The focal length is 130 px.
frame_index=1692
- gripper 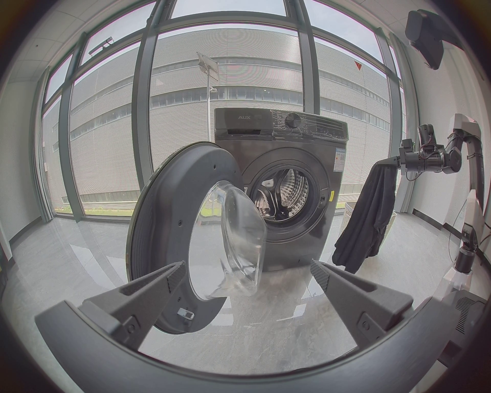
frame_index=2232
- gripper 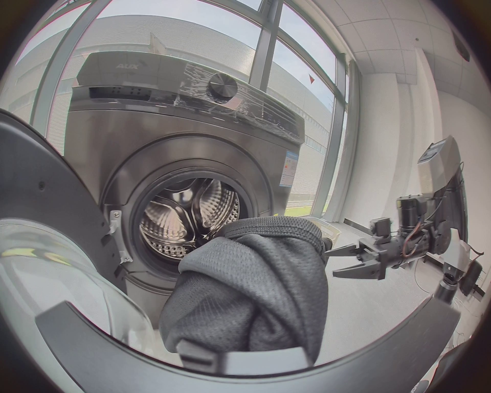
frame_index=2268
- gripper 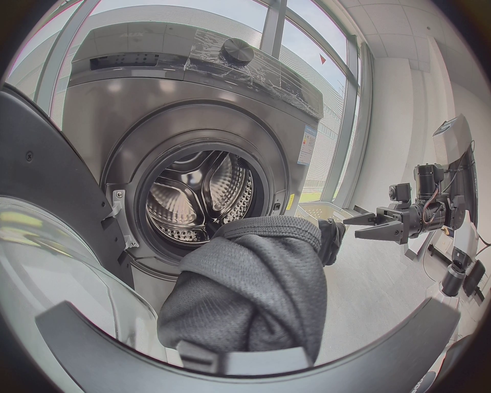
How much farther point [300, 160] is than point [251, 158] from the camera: 8 cm.
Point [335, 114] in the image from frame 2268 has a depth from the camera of 134 cm.
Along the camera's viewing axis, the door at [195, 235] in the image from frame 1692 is 20 cm out.
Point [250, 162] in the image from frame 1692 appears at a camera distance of 50 cm.
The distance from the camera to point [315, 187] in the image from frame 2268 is 170 cm.
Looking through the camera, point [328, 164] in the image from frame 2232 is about 171 cm away.
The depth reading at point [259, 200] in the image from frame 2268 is 37 cm.
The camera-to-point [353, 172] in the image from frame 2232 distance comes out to 175 cm.
